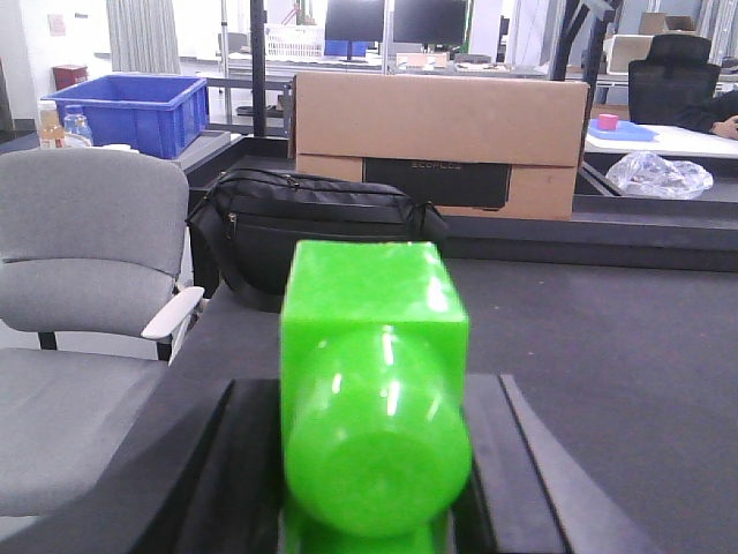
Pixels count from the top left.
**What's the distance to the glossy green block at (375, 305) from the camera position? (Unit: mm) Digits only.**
89

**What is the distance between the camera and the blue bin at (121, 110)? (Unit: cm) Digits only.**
146.4

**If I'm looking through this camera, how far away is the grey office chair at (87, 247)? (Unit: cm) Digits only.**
124.7

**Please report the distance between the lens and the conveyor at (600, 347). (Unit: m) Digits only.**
0.709

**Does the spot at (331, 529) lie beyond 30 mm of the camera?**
yep

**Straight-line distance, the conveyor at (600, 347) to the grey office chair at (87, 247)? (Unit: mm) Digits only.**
1042

